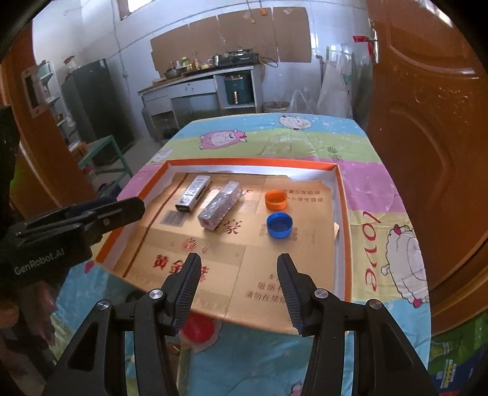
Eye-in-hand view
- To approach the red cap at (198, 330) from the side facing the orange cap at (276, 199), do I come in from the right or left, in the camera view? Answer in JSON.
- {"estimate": "right"}
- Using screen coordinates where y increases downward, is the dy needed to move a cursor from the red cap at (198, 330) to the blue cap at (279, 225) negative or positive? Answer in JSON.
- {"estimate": "negative"}
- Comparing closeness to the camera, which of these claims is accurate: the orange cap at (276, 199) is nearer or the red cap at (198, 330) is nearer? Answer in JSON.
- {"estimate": "the red cap is nearer"}
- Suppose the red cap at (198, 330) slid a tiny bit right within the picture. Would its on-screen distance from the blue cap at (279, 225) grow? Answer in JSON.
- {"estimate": "no"}
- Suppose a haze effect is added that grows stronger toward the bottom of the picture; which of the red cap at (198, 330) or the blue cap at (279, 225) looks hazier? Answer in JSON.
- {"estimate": "the red cap"}
